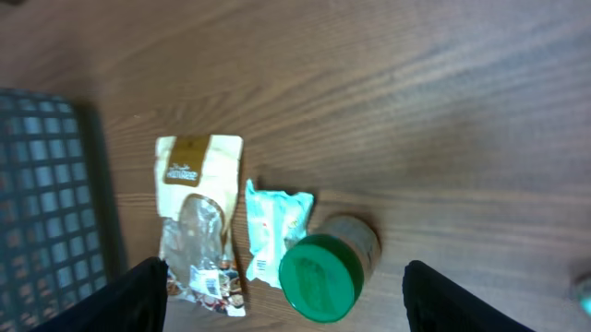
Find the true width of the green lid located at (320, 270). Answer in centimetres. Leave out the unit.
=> 6.2
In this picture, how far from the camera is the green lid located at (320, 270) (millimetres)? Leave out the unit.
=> 229
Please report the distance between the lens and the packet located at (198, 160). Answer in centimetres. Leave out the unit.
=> 36.2
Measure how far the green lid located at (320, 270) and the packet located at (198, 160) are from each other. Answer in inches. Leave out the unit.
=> 8.2
